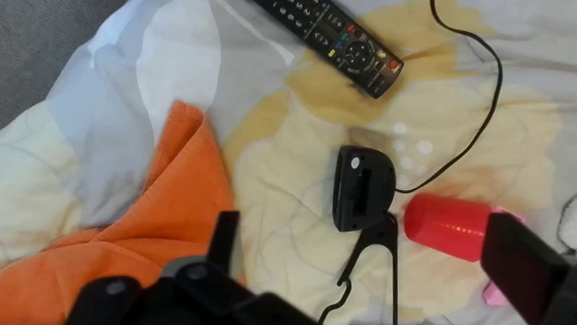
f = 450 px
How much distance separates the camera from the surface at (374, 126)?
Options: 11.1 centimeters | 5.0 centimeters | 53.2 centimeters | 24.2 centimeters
53.2 centimeters
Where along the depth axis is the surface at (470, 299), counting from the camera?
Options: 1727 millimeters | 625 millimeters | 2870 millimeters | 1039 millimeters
625 millimeters
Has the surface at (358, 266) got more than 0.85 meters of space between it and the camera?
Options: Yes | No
No
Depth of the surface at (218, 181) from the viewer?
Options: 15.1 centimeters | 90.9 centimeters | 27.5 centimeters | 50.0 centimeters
50.0 centimeters
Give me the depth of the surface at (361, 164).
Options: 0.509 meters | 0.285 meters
0.509 meters
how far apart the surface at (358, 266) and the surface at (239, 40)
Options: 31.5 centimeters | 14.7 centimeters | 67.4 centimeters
31.5 centimeters
